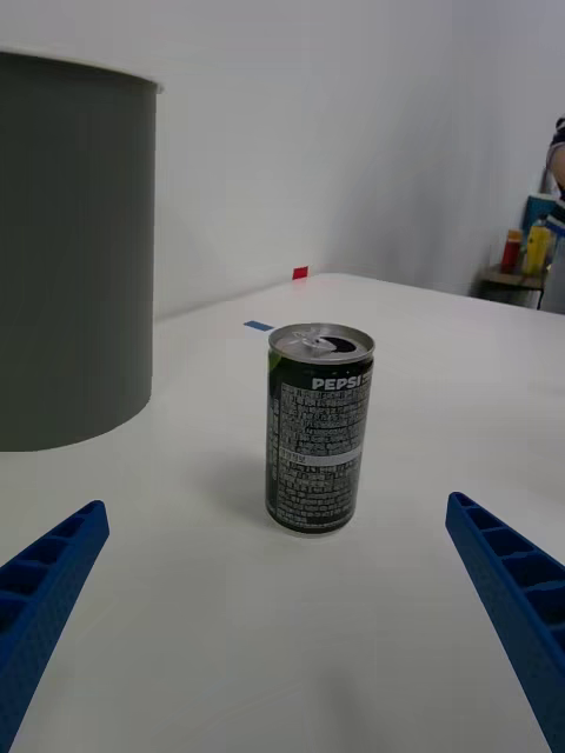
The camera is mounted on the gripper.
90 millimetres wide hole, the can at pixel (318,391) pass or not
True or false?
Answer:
True.
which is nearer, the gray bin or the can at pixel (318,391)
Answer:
can
